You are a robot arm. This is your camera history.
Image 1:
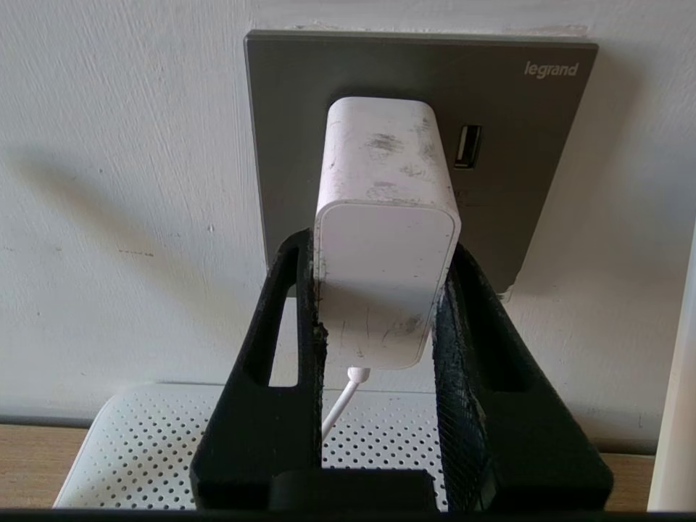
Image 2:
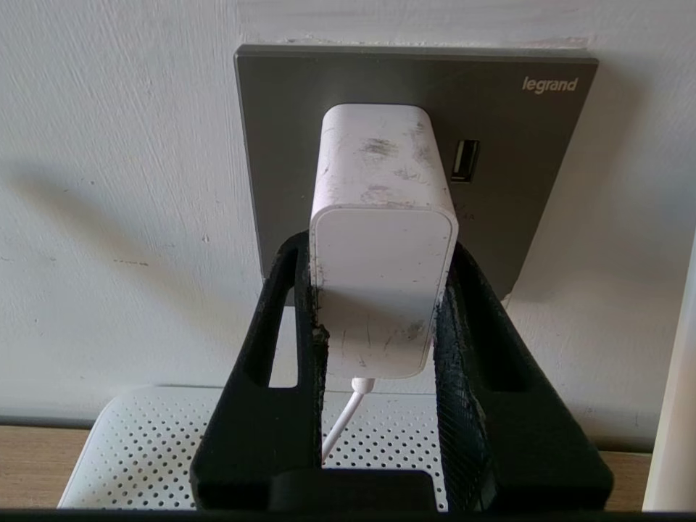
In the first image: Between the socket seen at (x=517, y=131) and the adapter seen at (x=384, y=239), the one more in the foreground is the adapter.
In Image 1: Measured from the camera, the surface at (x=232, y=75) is thirteen centimetres away.
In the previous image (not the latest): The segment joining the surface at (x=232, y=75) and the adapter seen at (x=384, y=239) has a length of seven centimetres.
